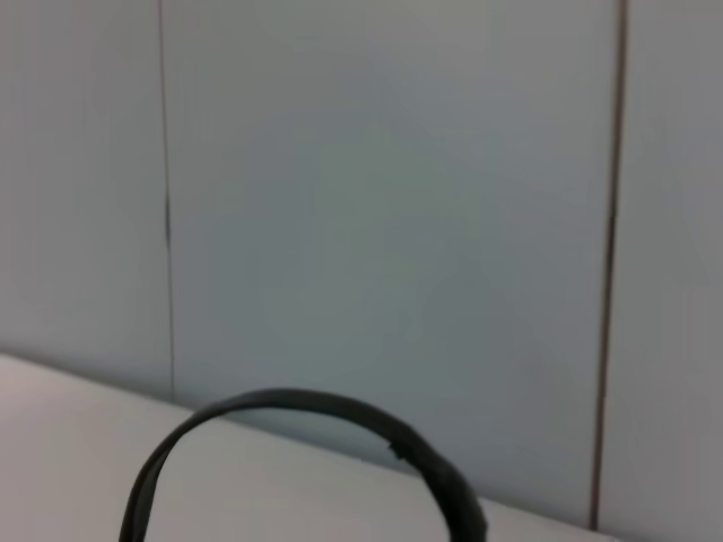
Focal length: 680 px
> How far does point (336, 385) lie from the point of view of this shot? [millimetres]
551
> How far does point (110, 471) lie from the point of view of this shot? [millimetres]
497
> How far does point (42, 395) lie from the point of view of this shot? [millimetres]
655
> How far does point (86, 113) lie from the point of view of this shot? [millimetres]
668
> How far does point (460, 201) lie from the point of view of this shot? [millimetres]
464
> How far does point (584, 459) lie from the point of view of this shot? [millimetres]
445
